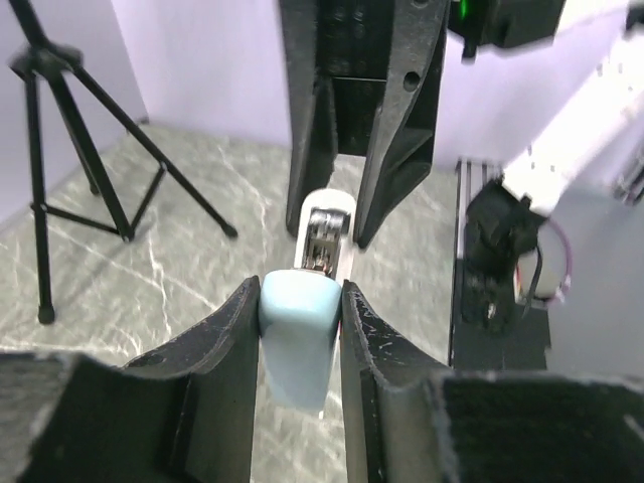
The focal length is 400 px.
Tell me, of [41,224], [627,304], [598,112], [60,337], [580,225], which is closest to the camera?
[598,112]

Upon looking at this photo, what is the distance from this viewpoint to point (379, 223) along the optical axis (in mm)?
194

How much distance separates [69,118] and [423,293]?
50.6cm

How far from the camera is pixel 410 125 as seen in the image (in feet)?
0.68

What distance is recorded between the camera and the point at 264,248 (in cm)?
61.9

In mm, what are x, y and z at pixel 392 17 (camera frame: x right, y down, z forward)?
(34, -107, 184)

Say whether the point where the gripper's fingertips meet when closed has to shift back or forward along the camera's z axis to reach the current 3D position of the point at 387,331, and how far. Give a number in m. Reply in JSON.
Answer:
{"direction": "back", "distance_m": 0.050}

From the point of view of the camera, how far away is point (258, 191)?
2.357 ft

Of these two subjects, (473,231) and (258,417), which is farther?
(473,231)

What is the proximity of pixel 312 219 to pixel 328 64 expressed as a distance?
0.08m

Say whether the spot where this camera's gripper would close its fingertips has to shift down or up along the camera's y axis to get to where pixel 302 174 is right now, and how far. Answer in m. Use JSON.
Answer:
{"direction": "up", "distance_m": 0.052}

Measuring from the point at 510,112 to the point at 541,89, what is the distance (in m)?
0.06

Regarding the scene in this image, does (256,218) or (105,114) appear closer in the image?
(256,218)

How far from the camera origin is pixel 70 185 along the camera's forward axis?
2.389 feet

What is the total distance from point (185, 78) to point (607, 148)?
2.707ft

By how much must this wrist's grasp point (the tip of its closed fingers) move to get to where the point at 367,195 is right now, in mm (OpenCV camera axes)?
(28, -40, 33)

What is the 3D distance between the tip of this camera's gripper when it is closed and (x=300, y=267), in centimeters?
4.2

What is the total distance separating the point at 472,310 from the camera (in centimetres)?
52.8

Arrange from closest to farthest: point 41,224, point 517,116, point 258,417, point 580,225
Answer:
point 258,417 → point 41,224 → point 580,225 → point 517,116

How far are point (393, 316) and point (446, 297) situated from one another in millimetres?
85

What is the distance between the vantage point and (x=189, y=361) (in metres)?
0.07

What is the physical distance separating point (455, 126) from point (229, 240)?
473mm

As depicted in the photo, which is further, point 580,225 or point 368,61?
point 580,225

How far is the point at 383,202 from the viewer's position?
19.5 centimetres

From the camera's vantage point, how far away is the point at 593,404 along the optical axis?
0.112 ft

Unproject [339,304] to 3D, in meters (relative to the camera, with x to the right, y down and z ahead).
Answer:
(0.006, 0.020, 0.133)

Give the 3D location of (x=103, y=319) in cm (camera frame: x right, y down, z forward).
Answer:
(-29.1, 10.1, 52.4)
